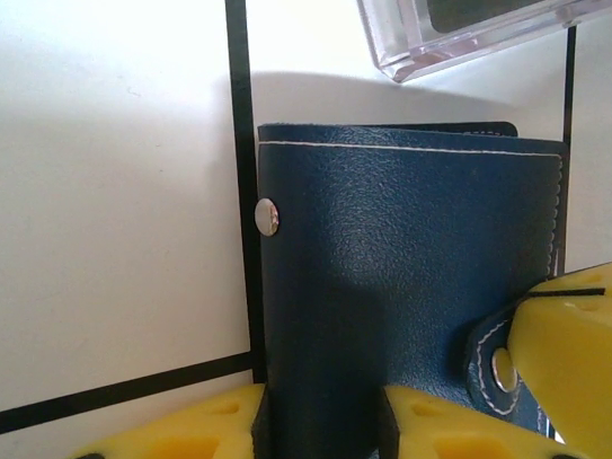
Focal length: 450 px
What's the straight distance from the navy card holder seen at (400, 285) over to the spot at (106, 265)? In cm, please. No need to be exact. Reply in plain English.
Straight-line distance, the navy card holder seen at (400, 285) to the spot at (106, 265): 5 centimeters.
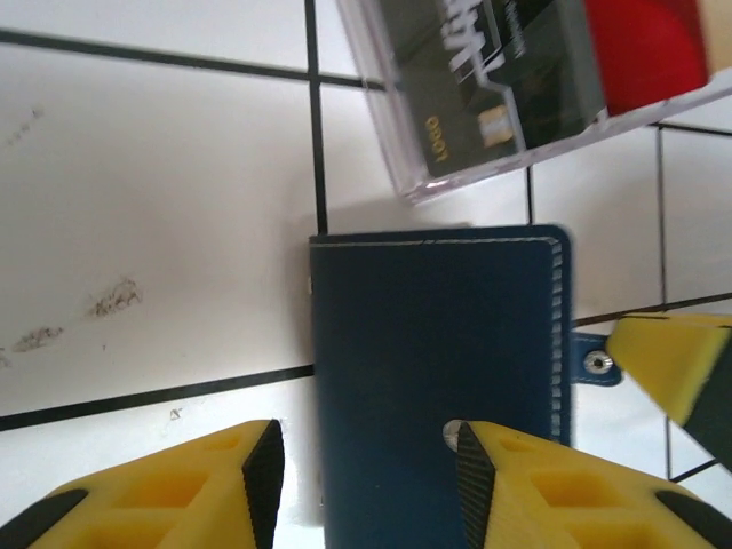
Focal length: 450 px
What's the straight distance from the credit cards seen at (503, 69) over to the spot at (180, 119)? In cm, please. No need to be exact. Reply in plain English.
Straight-line distance, the credit cards seen at (503, 69) to the spot at (180, 119): 10 centimeters.
